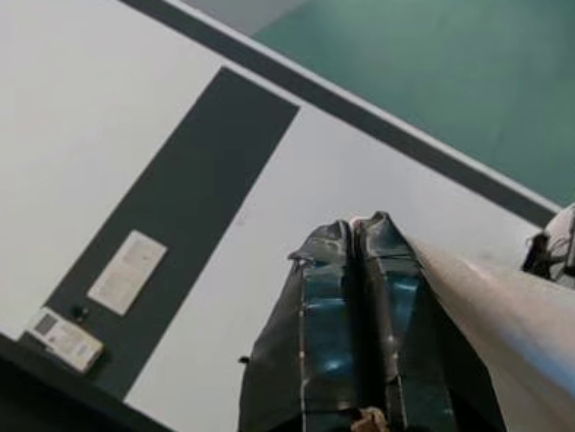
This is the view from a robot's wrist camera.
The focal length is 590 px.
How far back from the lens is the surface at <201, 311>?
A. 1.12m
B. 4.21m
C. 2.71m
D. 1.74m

A

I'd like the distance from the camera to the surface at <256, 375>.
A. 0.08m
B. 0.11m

A

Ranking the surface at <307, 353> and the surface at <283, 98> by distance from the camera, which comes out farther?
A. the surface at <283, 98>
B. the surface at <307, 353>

A

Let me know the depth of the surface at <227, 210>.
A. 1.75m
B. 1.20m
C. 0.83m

B

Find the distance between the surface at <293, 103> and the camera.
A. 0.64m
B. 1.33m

B

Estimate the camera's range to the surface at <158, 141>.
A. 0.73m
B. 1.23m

B

